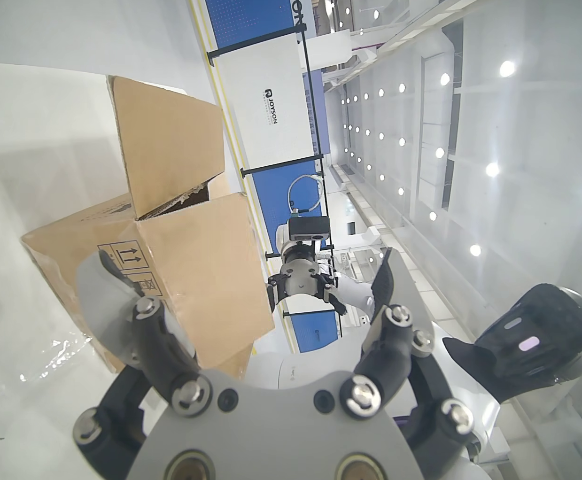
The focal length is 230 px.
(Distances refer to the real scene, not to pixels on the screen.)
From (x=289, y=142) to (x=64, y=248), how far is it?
3.00 metres

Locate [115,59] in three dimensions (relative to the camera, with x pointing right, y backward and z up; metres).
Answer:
(-0.978, -1.123, 1.014)

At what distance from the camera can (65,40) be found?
82.2 centimetres

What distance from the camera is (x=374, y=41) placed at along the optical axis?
177.94 inches

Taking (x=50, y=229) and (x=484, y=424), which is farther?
(x=484, y=424)

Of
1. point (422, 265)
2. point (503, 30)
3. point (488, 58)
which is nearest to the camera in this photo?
point (503, 30)

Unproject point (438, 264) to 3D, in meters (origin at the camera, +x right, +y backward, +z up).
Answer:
(3.579, -5.575, -0.588)

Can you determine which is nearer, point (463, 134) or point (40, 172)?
point (40, 172)

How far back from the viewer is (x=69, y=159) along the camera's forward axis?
0.29 meters

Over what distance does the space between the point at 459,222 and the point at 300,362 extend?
5.50 m

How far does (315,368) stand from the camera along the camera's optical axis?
571mm

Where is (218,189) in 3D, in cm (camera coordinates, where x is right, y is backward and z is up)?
(-14.1, -43.0, 9.7)

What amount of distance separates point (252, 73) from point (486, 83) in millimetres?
3814

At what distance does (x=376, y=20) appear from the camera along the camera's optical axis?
4892 millimetres

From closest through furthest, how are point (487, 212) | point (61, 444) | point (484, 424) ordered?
point (61, 444), point (484, 424), point (487, 212)

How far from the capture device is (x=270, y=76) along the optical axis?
2.56 m

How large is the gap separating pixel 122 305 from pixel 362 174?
8.37 meters

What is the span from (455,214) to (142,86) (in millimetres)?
5926

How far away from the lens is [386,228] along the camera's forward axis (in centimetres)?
713.8

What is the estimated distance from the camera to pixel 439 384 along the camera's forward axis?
0.07 m

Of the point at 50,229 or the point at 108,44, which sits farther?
the point at 108,44

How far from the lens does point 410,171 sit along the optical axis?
5981 mm

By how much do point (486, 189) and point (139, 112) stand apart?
5.37 m
